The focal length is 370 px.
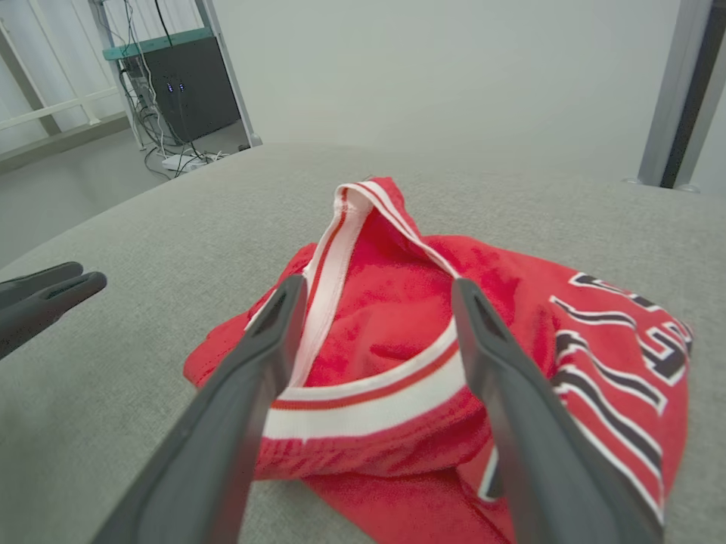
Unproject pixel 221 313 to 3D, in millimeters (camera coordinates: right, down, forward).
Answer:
(-91, 27, 246)

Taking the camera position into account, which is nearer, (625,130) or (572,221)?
(572,221)

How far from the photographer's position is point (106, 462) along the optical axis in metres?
0.182

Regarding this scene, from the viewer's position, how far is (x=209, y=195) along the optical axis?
0.411m

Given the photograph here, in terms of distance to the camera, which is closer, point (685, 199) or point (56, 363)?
point (56, 363)

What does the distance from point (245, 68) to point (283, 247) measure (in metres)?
0.922

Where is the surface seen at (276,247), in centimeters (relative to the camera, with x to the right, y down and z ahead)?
(-6.9, -2.0, 30.0)

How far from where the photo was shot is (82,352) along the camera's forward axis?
0.802ft

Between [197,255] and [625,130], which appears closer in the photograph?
[197,255]

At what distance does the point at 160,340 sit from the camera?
0.238 meters

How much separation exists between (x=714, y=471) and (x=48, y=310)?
324 millimetres

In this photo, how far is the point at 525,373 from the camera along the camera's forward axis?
2.94 inches

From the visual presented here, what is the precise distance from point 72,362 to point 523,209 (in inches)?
13.37

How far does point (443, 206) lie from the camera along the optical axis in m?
0.321

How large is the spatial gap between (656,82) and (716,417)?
0.546 metres

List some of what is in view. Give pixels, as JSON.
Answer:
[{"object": "dark cabinet", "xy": [192, 91]}]

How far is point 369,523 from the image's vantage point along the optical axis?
0.449 feet

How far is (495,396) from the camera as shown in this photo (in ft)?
0.247
